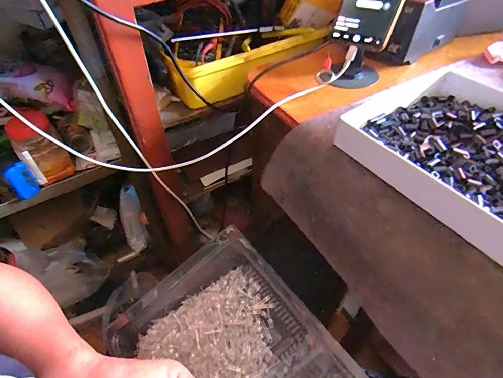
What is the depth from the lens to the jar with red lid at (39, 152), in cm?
59.7
